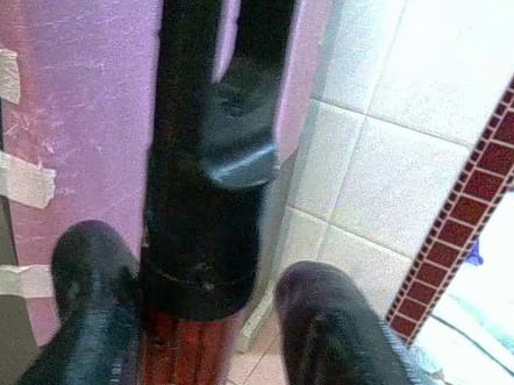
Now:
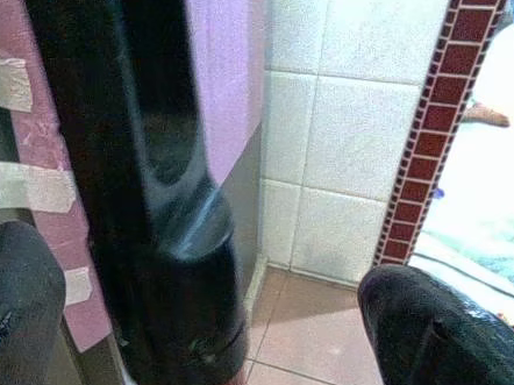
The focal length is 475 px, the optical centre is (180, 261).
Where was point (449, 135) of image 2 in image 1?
[490, 205]
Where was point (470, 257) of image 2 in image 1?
[493, 334]
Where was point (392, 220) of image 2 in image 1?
[414, 278]
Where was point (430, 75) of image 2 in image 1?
[483, 139]
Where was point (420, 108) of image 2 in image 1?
[465, 171]
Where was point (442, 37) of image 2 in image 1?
[502, 103]
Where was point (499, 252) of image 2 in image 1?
out of view
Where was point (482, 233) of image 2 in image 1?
[512, 311]
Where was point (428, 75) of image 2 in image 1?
[480, 138]
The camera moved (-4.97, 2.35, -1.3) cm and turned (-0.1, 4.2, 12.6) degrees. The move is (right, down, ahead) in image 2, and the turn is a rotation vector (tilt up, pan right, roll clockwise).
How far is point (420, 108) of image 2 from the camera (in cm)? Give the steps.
Match in image 1: (465, 171)
Lens distortion: small
Without the rotation = (465, 171) rotated by (0.1, -4.2, -12.6) degrees = (395, 120)
Parallax in x = 395 - 420 = -25 px
Pixels from centre = 395 - 180 = 215 px
Depth = (focal length · move right - pixels from centre · move ahead) / parallax = (475 · (-4.97) - 215 · (-1.3)) / (-25) = (-2360.75 - (-279.5)) / (-25) = -2081.25 / (-25) = 83.2 cm
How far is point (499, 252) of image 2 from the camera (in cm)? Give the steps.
Match in image 1: out of view, so can't triangulate
Estimated depth ≈ 122.7 cm
